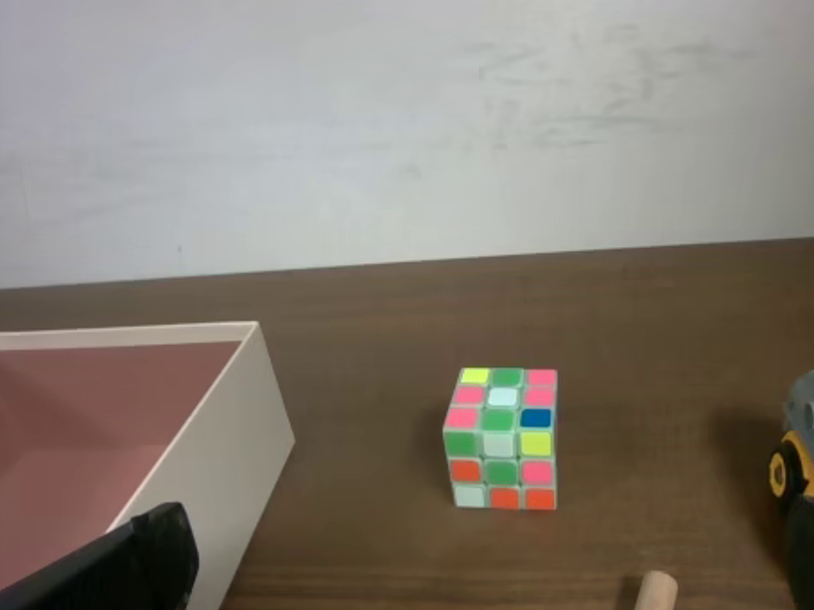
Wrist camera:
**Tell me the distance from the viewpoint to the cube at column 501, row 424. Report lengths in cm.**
Somewhere near 29.7 cm.

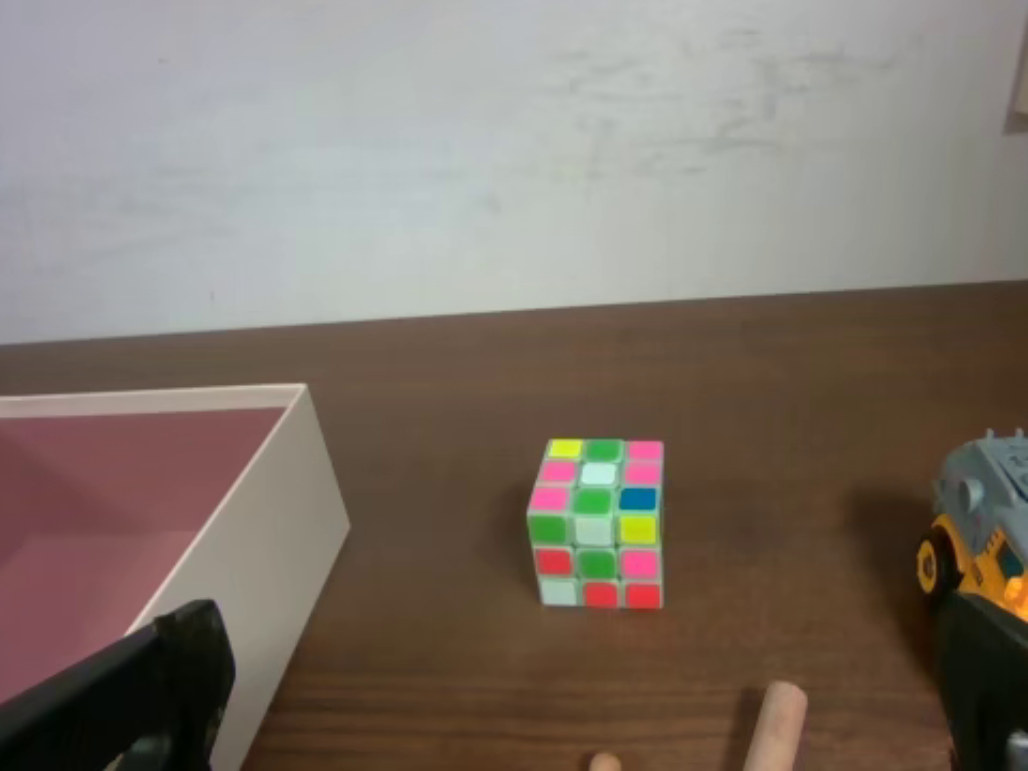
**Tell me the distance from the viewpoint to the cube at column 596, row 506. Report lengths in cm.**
Somewhere near 29.7 cm.

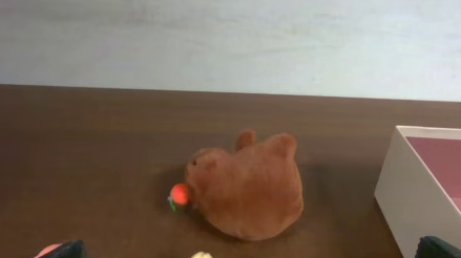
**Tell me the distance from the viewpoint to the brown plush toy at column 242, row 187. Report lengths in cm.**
Somewhere near 29.8 cm.

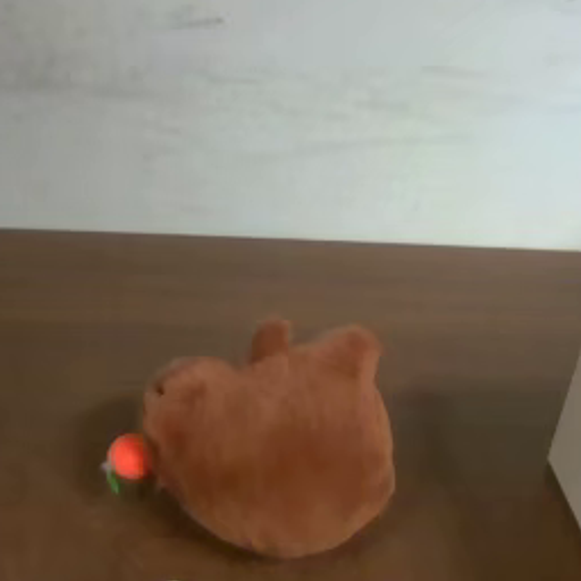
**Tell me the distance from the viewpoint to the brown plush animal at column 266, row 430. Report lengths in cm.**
Somewhere near 29.8 cm.

